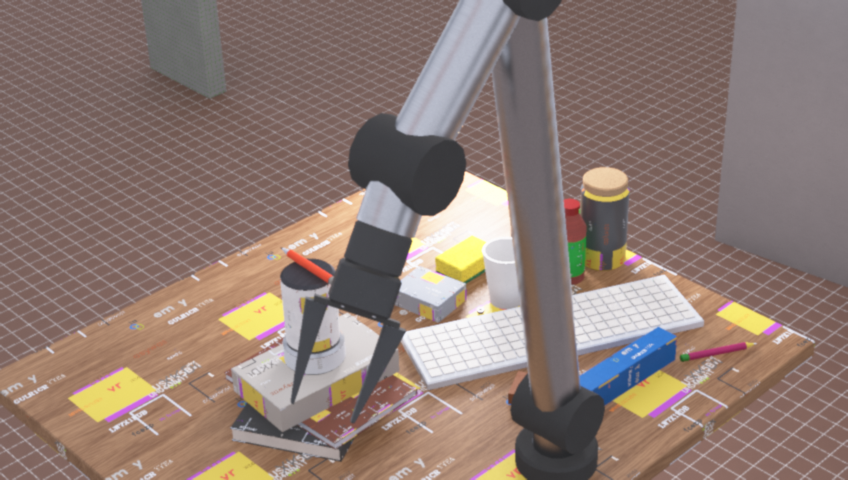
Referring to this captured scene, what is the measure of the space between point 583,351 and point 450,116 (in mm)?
744

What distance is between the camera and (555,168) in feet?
5.386

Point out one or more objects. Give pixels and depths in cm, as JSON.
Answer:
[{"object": "keyboard", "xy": [503, 336], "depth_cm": 216.6}, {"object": "box", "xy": [316, 391], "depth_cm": 198.1}]

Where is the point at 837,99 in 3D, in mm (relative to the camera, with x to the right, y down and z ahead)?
(902, -307, 3221)

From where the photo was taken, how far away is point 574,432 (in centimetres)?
186.6

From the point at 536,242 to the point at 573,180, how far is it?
7.241ft

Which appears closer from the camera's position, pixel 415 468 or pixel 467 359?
pixel 415 468

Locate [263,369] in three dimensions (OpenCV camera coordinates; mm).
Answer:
(-220, 177, 2023)

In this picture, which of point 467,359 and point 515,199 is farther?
point 467,359

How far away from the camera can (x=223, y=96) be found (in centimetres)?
434.4

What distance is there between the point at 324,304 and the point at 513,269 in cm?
72.7

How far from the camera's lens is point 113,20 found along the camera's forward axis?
4.829 m

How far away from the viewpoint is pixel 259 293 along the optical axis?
230.8 cm

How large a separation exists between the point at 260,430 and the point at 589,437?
0.444 meters

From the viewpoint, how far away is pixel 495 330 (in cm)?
217.9

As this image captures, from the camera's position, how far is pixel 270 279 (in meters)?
2.340

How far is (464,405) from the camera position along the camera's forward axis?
206.1cm

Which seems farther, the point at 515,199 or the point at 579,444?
the point at 579,444
